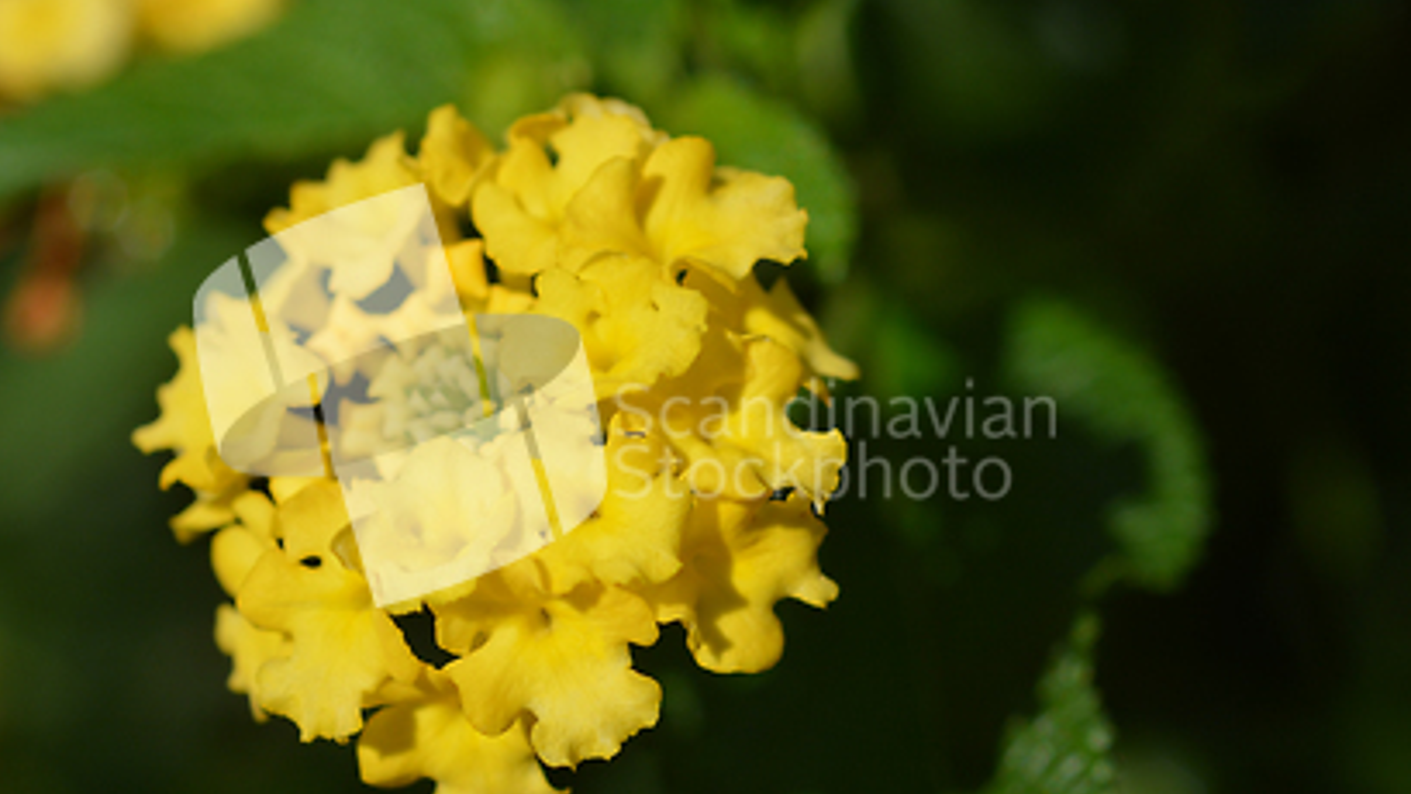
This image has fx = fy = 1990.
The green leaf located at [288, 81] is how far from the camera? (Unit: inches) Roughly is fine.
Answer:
5
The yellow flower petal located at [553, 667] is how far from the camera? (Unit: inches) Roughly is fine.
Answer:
3
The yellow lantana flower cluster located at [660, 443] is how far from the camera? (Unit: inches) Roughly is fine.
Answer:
3
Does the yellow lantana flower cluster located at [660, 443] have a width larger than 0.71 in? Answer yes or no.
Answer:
Yes
